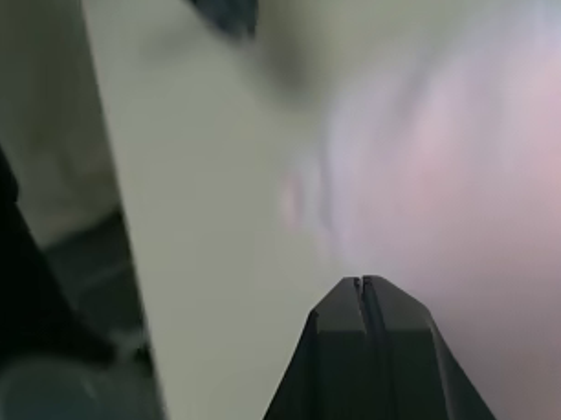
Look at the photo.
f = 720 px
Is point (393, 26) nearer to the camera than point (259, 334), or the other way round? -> point (259, 334)
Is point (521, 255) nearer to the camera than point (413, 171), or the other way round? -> point (521, 255)
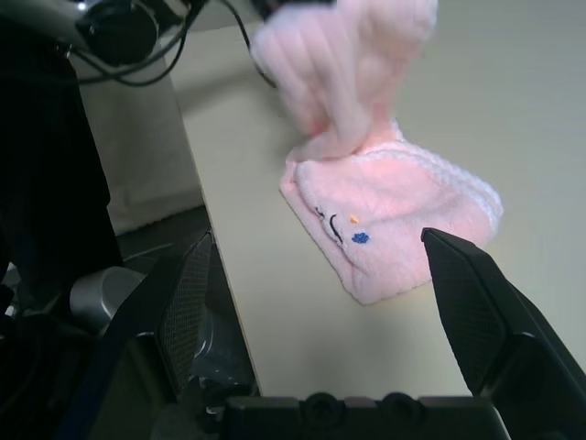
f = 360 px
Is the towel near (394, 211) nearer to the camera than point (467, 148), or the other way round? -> towel near (394, 211)
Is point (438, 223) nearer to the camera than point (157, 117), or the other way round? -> point (438, 223)
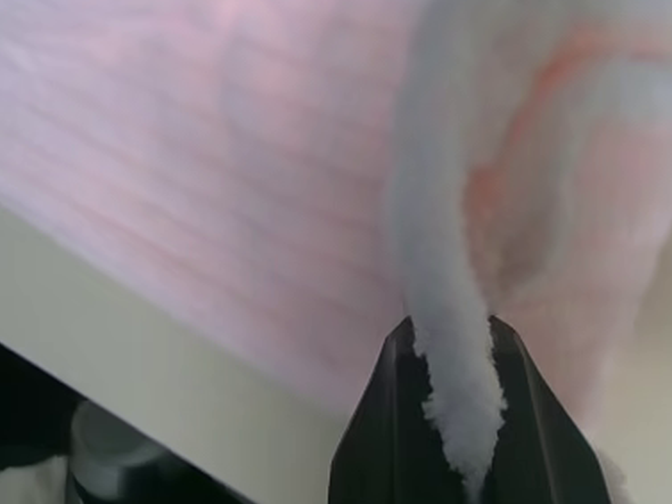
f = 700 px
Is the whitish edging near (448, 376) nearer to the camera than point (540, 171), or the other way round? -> whitish edging near (448, 376)
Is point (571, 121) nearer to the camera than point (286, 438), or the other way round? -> point (571, 121)
